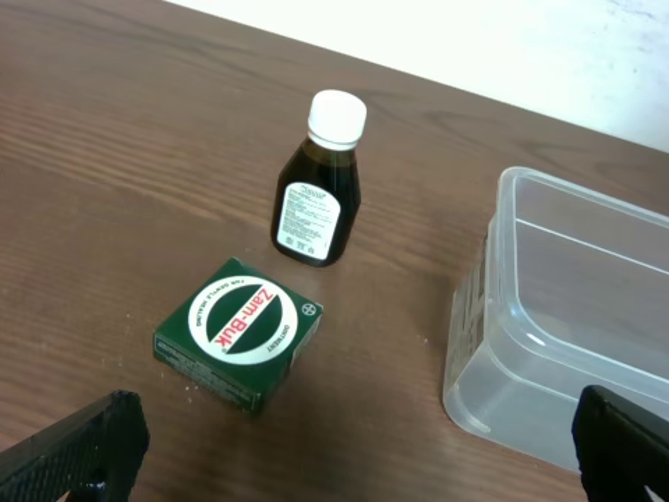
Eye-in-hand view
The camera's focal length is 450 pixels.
Lining up with the white cap @ (337, 113) — what's the left/right and up/down move for the gripper? Measure in cm. Tell me briefly. -> 0.6 centimetres left and 3.2 centimetres up, roughly.
How far away along the pointing direction is the white cap @ (337, 113) from the gripper fingertips? Measure in cm. Tell me briefly. -> 17.9 centimetres forward.
The dark green Bayer box @ (232, 339): how far in front of the fingers, along the direction the hand points? Measure in cm. Tell me briefly. -> 11.5 centimetres from the fingertips.
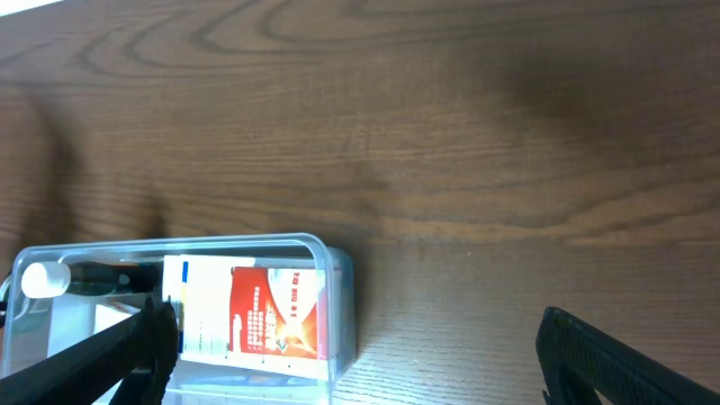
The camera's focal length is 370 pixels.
How far away along the pointing direction is the white cap @ (46, 276) from the gripper fingertips? Measure in cm. Tell me briefly. -> 17.5 centimetres forward.
